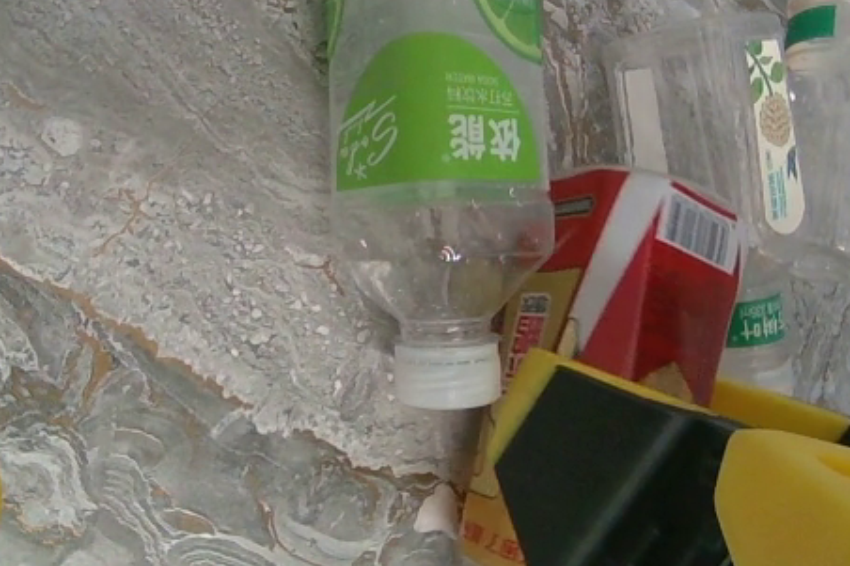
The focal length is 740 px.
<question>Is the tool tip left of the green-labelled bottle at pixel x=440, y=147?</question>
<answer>yes</answer>
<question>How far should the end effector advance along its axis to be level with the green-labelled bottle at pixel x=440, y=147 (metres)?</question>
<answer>Close to 0.118 m.</answer>
